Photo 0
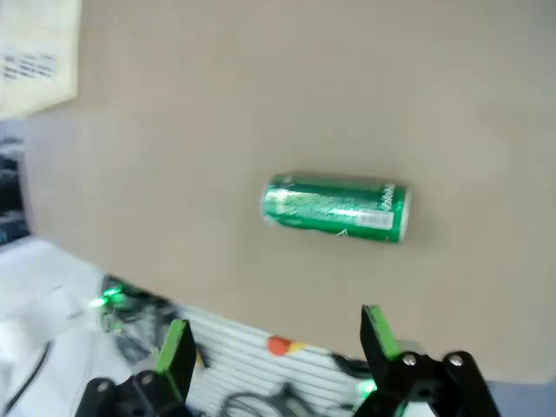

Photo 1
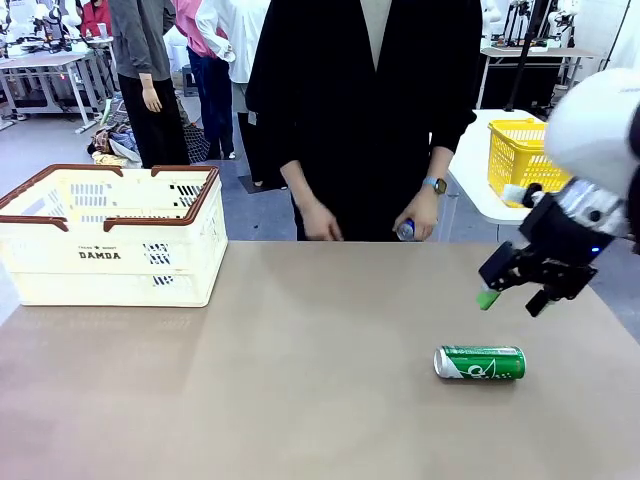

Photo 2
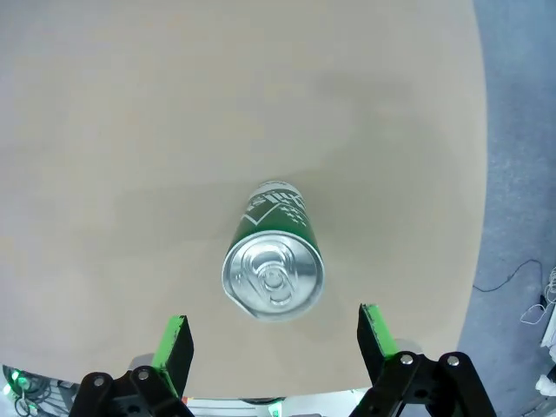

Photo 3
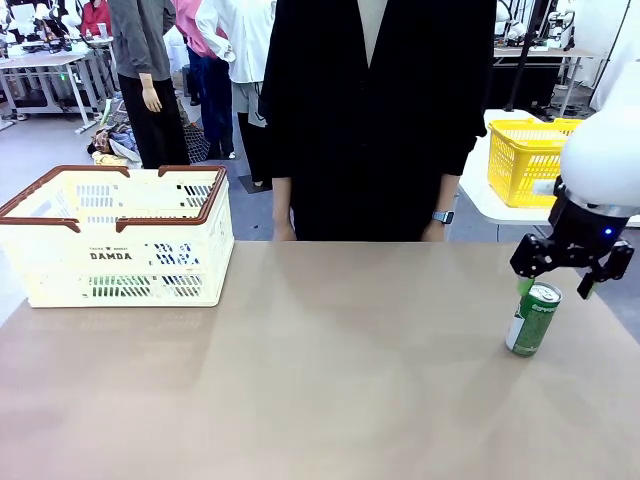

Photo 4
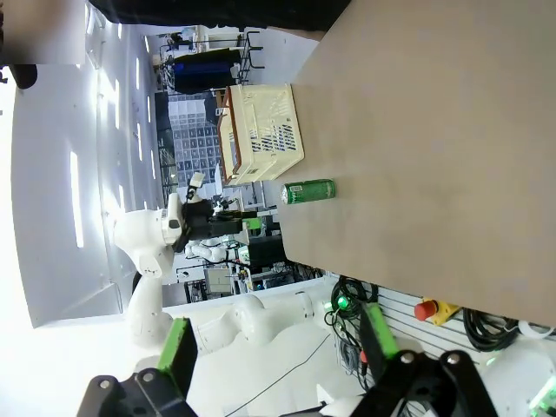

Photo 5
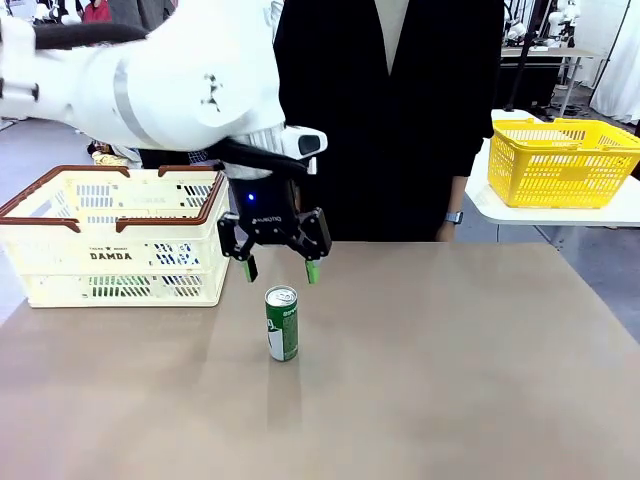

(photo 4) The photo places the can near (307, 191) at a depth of 76.5 centimeters.
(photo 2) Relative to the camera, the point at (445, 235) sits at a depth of 29.7 centimeters.
